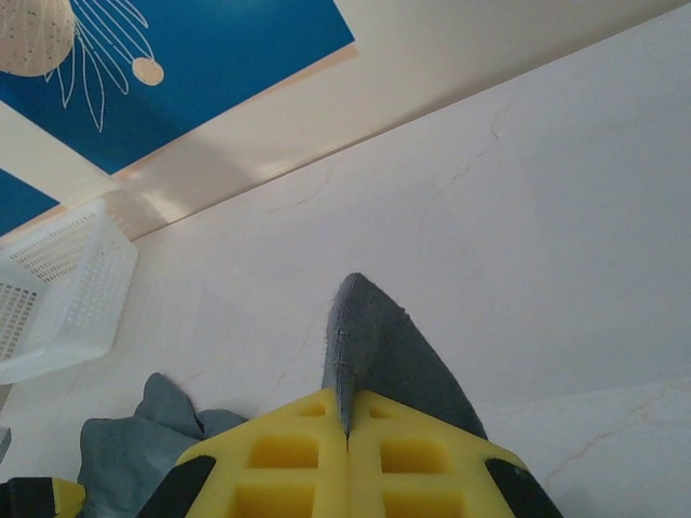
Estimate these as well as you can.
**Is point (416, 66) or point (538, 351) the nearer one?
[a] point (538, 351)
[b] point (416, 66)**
[a]

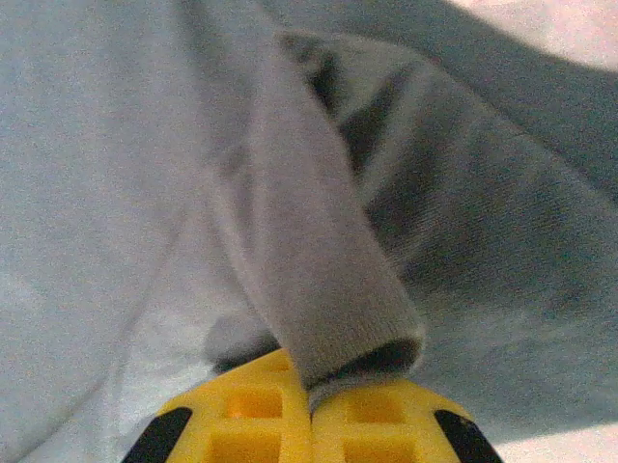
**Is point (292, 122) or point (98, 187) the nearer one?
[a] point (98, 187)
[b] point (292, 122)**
[b]

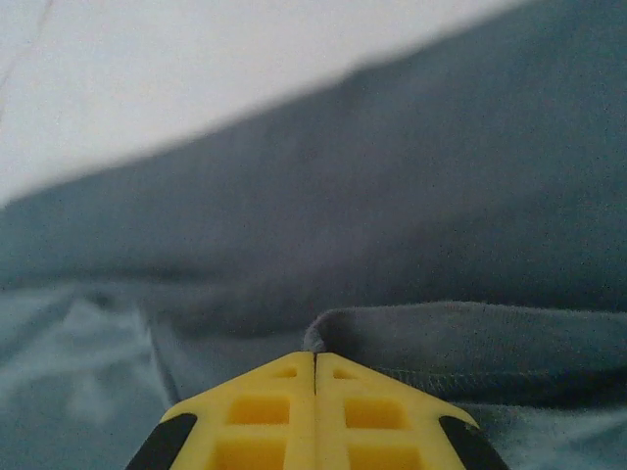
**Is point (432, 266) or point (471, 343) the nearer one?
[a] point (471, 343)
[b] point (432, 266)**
[a]

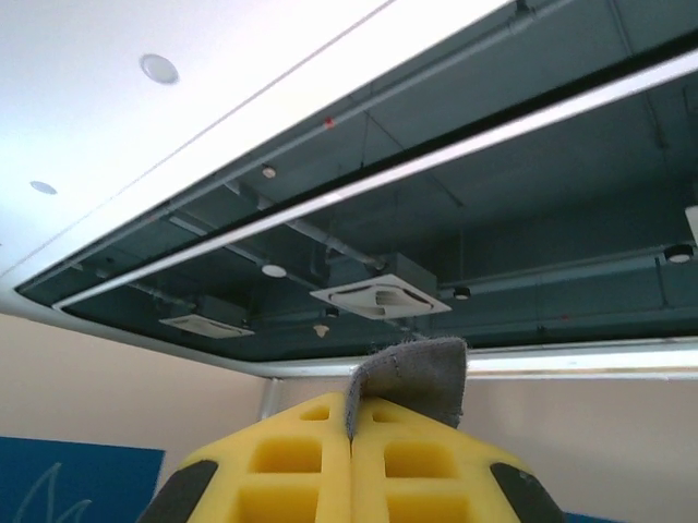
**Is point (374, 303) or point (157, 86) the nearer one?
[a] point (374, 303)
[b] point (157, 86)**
[b]

